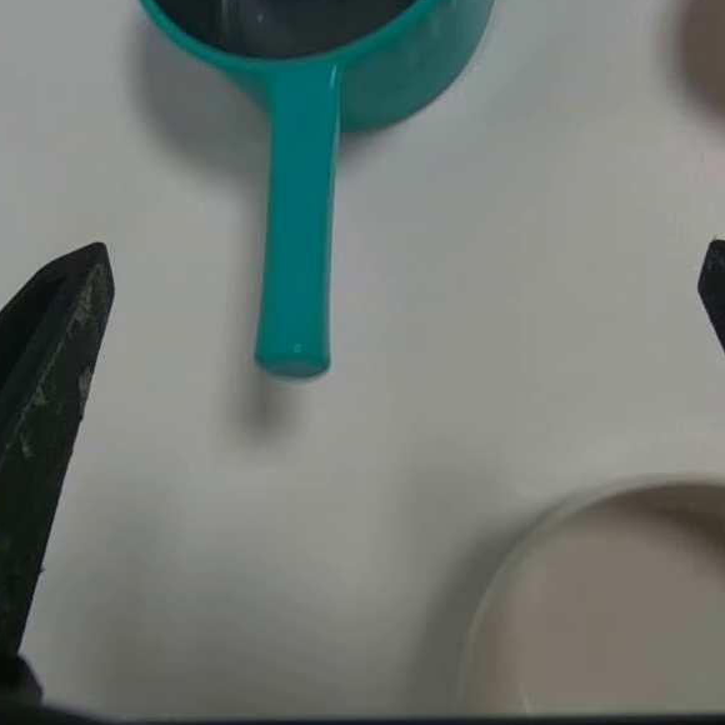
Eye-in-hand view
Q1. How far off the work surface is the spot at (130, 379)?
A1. about 0.000 m

